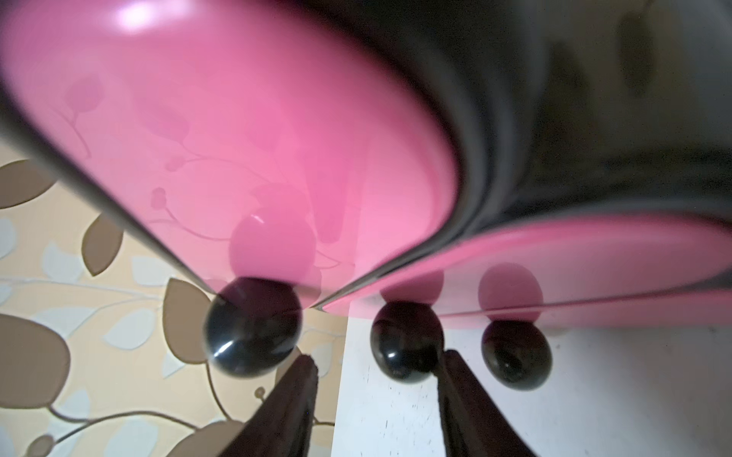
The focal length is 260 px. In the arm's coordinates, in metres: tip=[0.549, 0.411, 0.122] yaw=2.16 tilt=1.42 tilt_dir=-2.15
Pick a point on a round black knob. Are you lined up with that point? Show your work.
Round black knob: at (408, 338)
Going straight down, the gripper lands at: (373, 370)
Error right in the picture ≈ 0.011 m
Error up in the picture ≈ 0.009 m
Picture right, in the arm's axes = (cos(yaw), sin(yaw)) = (cos(2.16), sin(2.16)) = (-0.556, 0.831)
Picture up, in the arm's axes = (-sin(yaw), cos(yaw)) = (-0.831, -0.556)
Move = error right · picture right + error up · picture up = 0.011 · (-0.556, 0.831) + 0.009 · (-0.831, -0.556) = (-0.014, 0.004) m
New position = tip + move = (0.549, 0.411) + (-0.014, 0.004) = (0.535, 0.415) m
Length of the move = √((-0.014)² + 0.004²) = 0.015 m
Lined up (within 0.02 m)? 0.015 < 0.02, so yes
